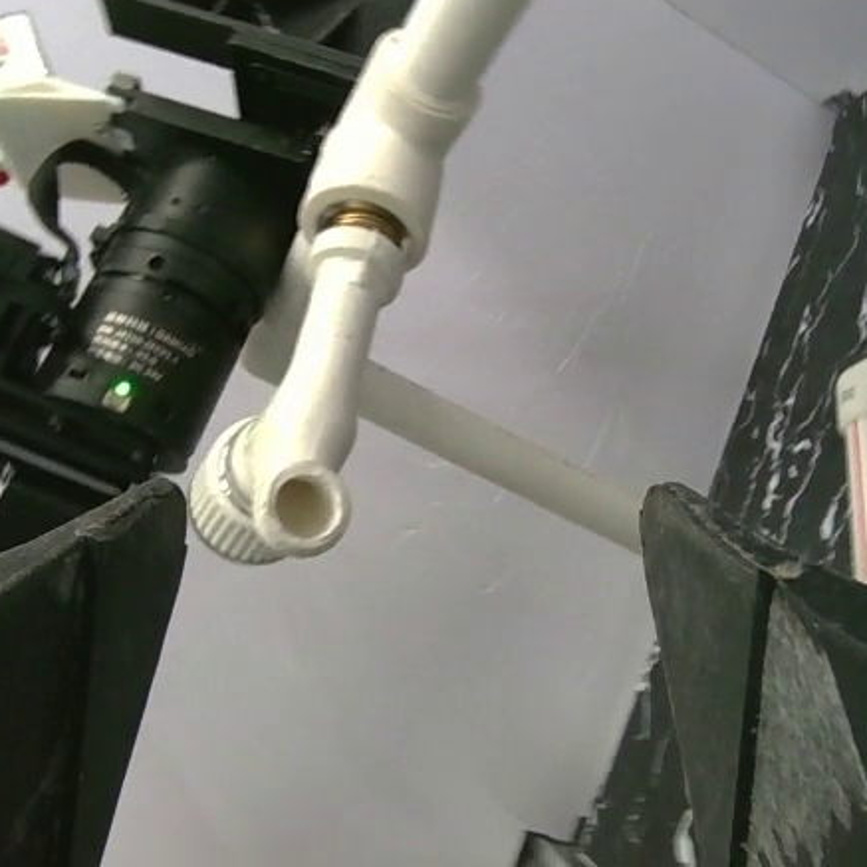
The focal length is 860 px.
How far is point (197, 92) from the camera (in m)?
0.667
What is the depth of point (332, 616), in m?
0.668
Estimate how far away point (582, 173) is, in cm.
77.1
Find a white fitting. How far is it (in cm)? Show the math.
Pixel: (409, 108)
Opposite edges: (378, 44), (478, 91)
Size in pixels = √((478 - 378)² + (91 - 44)²) = 110 px
True size ≈ 3.1 cm
Distance = focal length · true size / size in pixels = 860 · 3.1 / 110 = 24.2 cm
